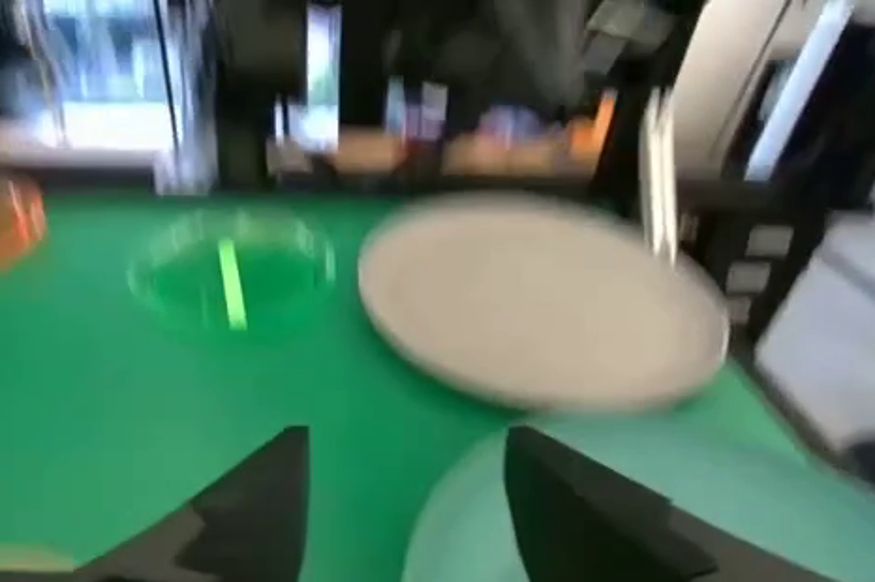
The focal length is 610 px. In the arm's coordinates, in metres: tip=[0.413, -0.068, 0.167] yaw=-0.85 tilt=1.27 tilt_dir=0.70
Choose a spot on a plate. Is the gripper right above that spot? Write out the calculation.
Plate: pixel (521, 297)
Going straight down, the gripper lands: below the image
Offset right in the image ≈ 0.128 m
Offset up in the image ≈ 0.308 m
Image right, in the arm's axes = (cos(yaw), sin(yaw)) = (cos(-0.85), sin(-0.85)) = (0.660, -0.751)
Image up, in the arm's axes = (-sin(yaw), cos(yaw)) = (0.751, 0.660)
Move = offset right × image right + offset up × image up = 0.128 × (0.660, -0.751) + 0.308 × (0.751, 0.660) = (0.316, 0.107) m
Target = tip + move = (0.413, -0.068) + (0.316, 0.107) = (0.729, 0.039) m
Distance to move = √(0.316² + 0.107²) = 0.334 m
Lined up (within 0.02 m)? 0.334 ≥ 0.02, so no
